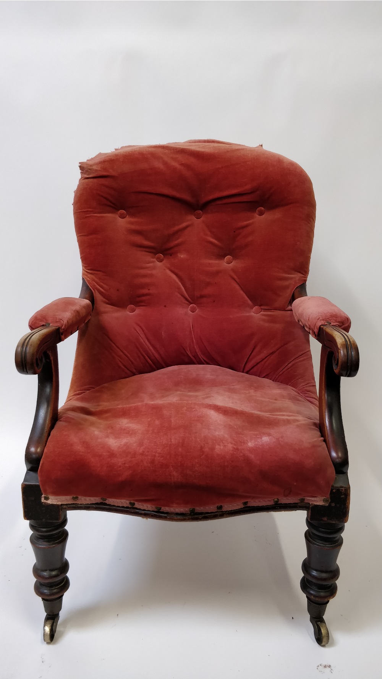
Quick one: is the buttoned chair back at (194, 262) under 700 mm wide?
yes

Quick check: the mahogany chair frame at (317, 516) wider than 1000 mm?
no

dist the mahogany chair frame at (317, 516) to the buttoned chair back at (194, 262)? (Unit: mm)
685 mm

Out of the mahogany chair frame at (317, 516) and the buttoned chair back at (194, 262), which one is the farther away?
the buttoned chair back

